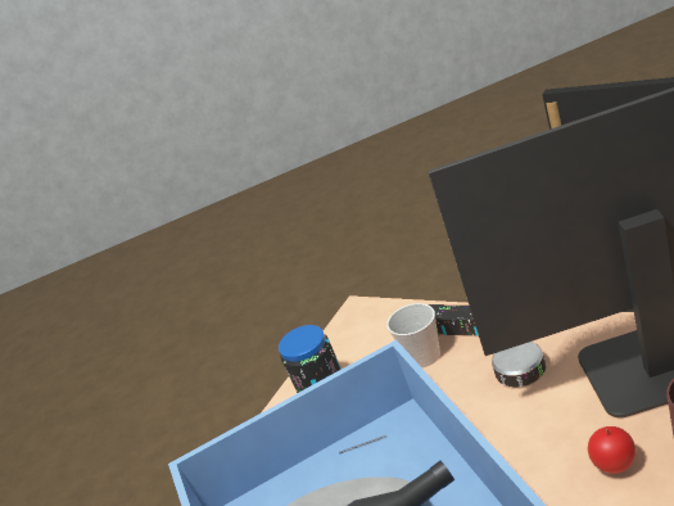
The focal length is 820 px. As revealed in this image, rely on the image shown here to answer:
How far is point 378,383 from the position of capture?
1333 mm

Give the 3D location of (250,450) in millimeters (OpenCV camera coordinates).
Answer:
(-134, 308, 1291)

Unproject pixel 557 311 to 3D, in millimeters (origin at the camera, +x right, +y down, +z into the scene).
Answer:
(320, 85, 1179)

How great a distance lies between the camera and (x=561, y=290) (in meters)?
1.161

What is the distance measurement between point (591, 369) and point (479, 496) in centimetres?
28.5

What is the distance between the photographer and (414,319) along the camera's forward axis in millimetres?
1461

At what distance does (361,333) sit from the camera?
1.581 meters

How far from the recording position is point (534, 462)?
117.3 centimetres

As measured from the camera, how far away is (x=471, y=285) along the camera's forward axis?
1.145 m

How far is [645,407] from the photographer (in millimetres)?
1177

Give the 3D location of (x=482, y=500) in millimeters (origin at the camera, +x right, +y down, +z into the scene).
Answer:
(205, 349, 1146)

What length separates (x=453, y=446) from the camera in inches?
48.98

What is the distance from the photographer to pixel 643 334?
117.8cm
